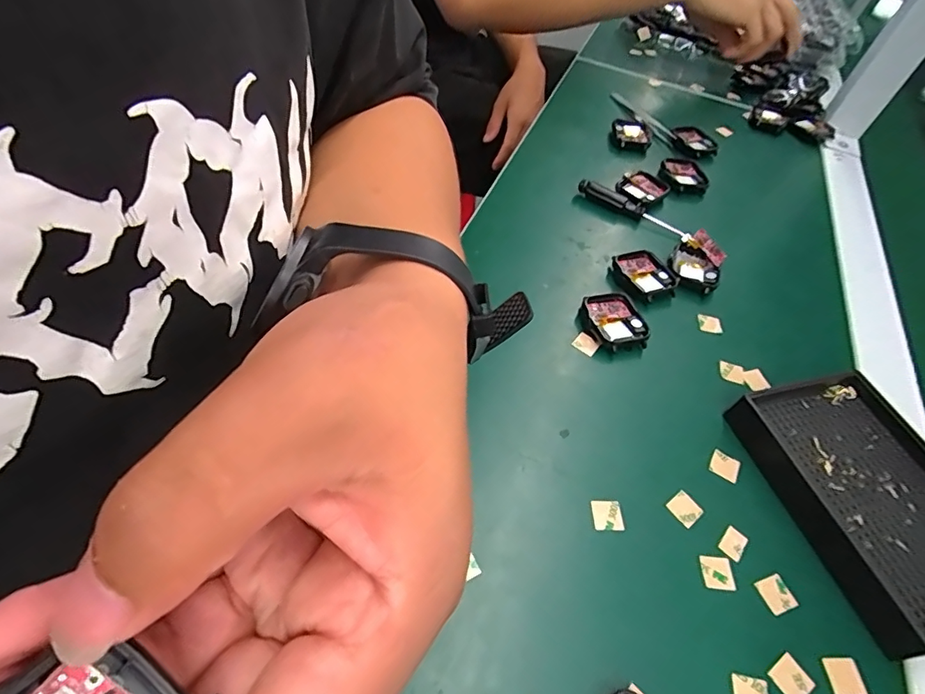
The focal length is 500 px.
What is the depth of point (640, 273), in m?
0.369
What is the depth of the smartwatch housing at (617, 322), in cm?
34.0
